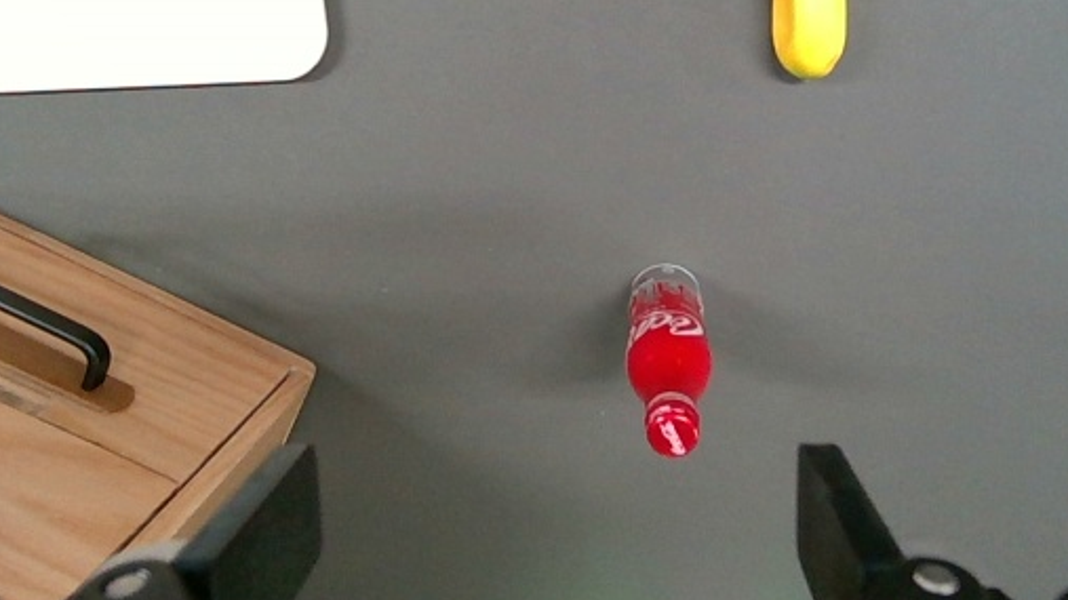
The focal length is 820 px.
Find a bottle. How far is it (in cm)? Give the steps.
Position in the image: (666, 340)
Opposite edges: (626, 360), (710, 360)
Size in the image = 710 - 626 = 84 px
Actual size ≈ 4.9 cm
Distance from the camera = focal length · actual size / size in the image = 820 · 4.9 / 84 = 47.8 cm
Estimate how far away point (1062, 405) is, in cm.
60.6
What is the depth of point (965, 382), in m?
0.605
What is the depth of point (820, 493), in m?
0.123
